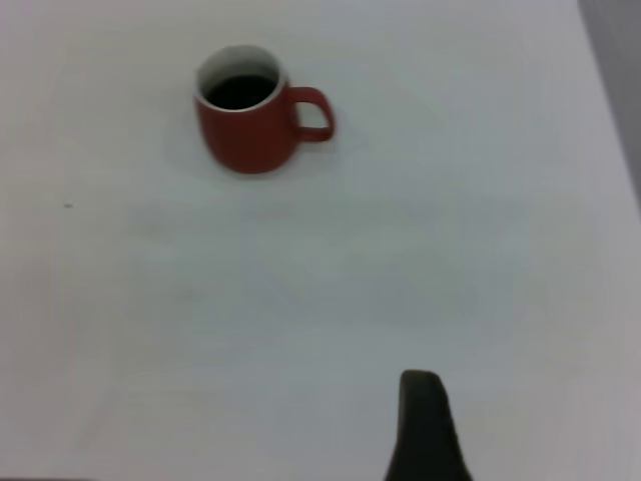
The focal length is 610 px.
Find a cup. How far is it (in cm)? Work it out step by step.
Pixel: (250, 126)
Opposite edges: (225, 48), (287, 159)
Size in the image = sqrt((287 - 225)^2 + (159 - 48)^2) = 127 px
Actual size ≈ 10.6 cm
Distance from the camera = focal length * actual size / size in the image = 610 * 10.6 / 127 = 50.9 cm
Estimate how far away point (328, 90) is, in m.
0.552
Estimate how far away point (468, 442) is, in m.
0.402
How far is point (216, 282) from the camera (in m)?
0.463
